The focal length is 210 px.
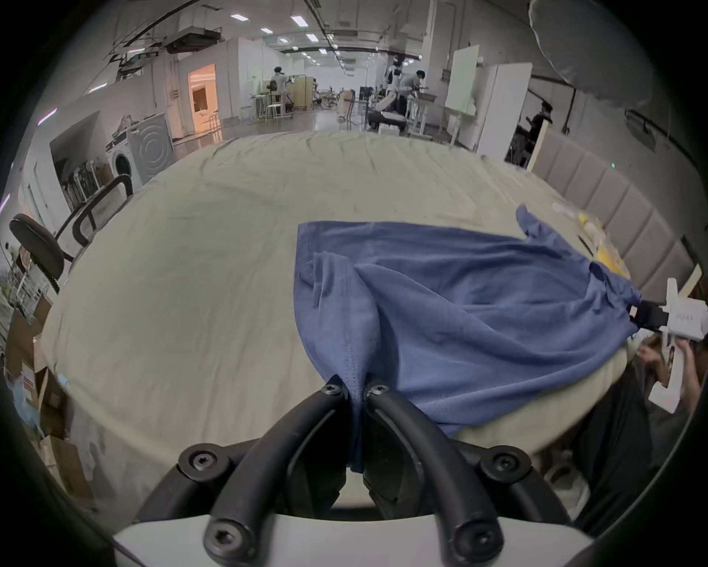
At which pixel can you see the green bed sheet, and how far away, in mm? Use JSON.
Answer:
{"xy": [215, 245], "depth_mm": 258}

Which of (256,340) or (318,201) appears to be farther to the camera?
(318,201)

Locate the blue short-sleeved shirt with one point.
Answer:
(452, 307)

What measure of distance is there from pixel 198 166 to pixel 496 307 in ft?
2.829

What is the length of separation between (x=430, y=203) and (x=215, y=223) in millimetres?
389

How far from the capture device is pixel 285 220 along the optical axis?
0.298 meters

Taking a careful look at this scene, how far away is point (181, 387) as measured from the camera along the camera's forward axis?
138 millimetres

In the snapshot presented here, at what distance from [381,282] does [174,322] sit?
23.2 cm

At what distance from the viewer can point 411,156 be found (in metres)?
0.575

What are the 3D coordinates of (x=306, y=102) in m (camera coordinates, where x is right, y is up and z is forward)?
(-1.428, 5.499, 4.665)

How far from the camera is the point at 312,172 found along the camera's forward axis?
42.4 centimetres

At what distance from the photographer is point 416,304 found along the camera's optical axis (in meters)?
0.173

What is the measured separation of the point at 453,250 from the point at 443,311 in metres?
0.125

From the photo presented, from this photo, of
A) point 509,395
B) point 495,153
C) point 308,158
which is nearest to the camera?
point 509,395

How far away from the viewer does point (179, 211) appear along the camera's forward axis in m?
0.323

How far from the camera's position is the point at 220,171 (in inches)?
17.79

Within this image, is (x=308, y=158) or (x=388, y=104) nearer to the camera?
(x=308, y=158)

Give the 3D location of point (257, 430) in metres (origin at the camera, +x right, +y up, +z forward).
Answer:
(-0.077, -0.116, 0.129)

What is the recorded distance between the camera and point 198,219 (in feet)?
0.984
